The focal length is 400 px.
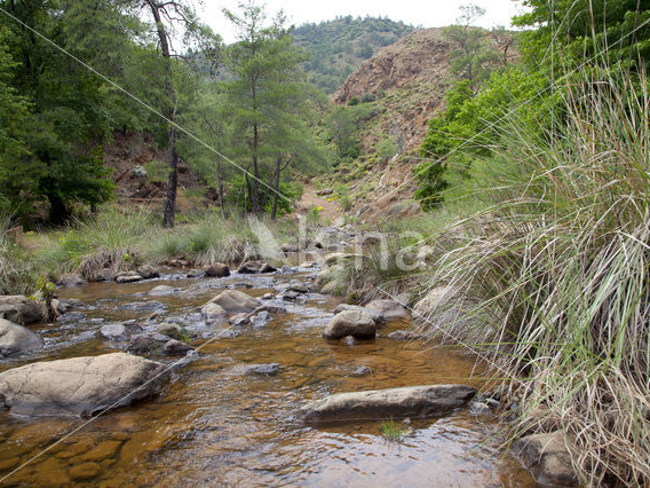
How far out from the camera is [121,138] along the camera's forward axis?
2799cm

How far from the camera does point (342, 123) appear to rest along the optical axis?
54.5 meters

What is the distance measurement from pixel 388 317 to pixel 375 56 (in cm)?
7504

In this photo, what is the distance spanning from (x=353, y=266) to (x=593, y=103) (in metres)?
3.92

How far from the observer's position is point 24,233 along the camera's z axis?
13.7 meters

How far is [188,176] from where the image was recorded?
2950 cm

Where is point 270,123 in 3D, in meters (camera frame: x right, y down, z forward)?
(-2.46, -5.49, 18.41)

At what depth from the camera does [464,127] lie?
14.9 metres

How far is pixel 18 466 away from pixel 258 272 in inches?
304

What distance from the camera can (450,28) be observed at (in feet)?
154

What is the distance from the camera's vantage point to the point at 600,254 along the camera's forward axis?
1.78 m

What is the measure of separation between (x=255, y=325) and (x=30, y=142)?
46.3ft

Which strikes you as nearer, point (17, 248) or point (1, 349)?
point (1, 349)

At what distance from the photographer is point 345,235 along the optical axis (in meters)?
17.6

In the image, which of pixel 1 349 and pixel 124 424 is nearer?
pixel 124 424

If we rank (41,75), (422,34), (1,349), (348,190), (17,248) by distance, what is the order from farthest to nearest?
(422,34)
(348,190)
(41,75)
(17,248)
(1,349)

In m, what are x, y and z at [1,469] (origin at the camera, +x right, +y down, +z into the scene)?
(-1.52, 1.06, 1.94)

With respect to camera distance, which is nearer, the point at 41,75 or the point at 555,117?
the point at 555,117

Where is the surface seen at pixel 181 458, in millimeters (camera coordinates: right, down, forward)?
(-698, 1045, 1981)

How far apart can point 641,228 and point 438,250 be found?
71.7 inches

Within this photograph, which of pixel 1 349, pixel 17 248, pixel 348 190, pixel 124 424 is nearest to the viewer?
pixel 124 424

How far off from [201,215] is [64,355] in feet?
38.3

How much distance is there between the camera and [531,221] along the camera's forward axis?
2.21 metres
